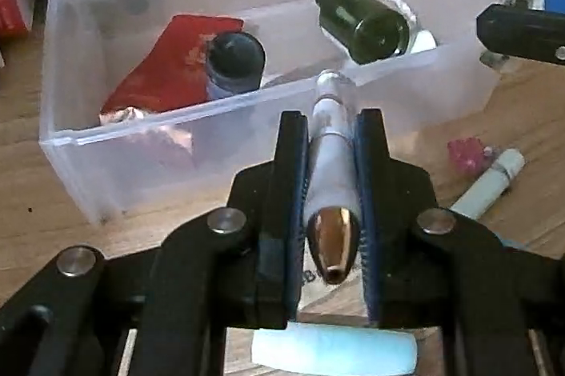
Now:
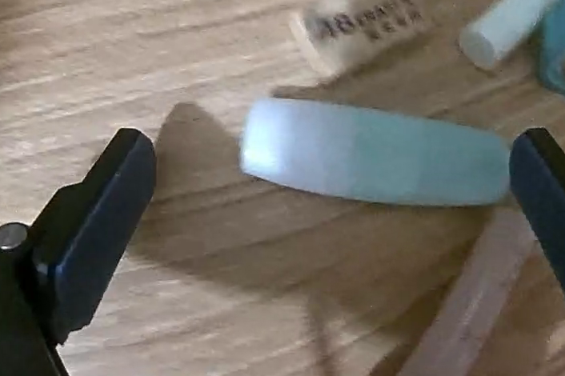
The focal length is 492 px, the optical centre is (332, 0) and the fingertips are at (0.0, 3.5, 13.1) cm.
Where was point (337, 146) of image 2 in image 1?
[306, 346]
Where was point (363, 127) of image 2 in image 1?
[322, 335]
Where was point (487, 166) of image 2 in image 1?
[400, 352]
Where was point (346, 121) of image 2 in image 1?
[312, 333]
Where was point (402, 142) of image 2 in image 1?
[345, 342]
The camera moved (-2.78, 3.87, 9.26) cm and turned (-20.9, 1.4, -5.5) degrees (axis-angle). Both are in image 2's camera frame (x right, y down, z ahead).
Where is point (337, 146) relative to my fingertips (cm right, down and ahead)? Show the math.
In image 1: (306, 346)
Lens distortion: too large to triangulate
Estimated depth ≈ 11.7 cm
Right of the camera = (x - centre x) × depth / focal length = (337 - 332) × 11.7 / 492 = 0.1 cm
Down from the camera = (y - centre y) × depth / focal length = (146 - 0) × 11.7 / 492 = 3.5 cm
From the fingertips = (right, down, depth) - fingertips = (0.1, 3.5, 11.7) - (0.0, 3.5, 13.1) = (0.1, 0.0, -1.4) cm
Would the fingertips close on that exact spot? yes
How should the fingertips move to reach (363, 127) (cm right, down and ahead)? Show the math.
In image 1: (322, 335)
Lens distortion: too large to triangulate
Estimated depth ≈ 12.1 cm
Right of the camera = (x - centre x) × depth / focal length = (363 - 332) × 12.1 / 492 = 0.8 cm
Down from the camera = (y - centre y) × depth / focal length = (127 - 0) × 12.1 / 492 = 3.1 cm
From the fingertips = (right, down, depth) - fingertips = (0.8, 3.1, 12.1) - (0.0, 3.5, 13.1) = (0.8, -0.4, -1.0) cm
Would the fingertips close on that exact spot? yes
